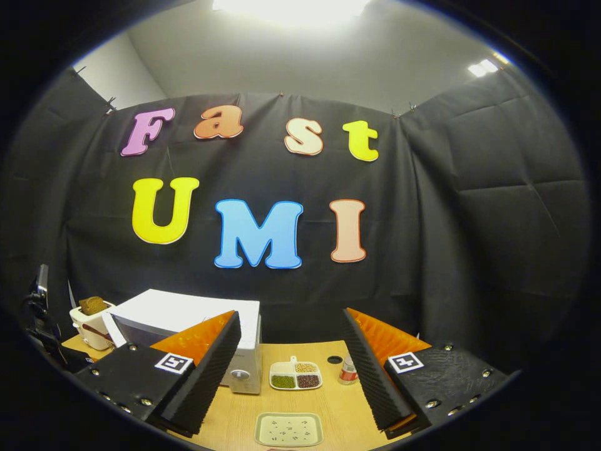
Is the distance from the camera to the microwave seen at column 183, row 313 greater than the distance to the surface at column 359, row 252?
No
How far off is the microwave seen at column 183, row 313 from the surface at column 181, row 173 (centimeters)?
62.9 centimeters
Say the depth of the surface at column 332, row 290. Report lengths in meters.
0.803 meters
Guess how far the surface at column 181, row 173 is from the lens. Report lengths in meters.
0.717 meters
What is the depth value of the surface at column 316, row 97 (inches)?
37.1 inches
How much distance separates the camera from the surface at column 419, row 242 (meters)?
0.792 meters
